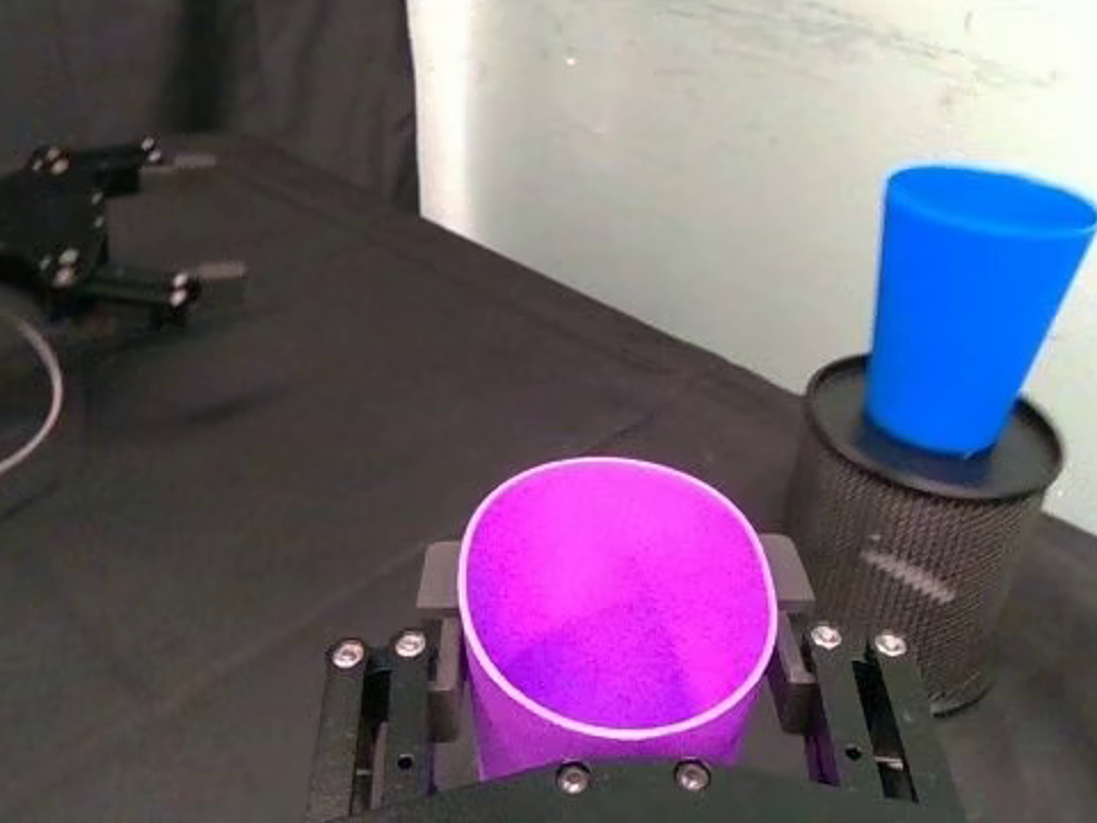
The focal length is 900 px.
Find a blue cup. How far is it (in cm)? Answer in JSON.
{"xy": [983, 245], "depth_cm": 25.5}
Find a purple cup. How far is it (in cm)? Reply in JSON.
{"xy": [618, 600], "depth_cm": 16.9}
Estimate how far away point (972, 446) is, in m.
0.292
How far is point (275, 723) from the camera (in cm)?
29.5
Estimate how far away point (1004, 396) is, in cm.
28.3
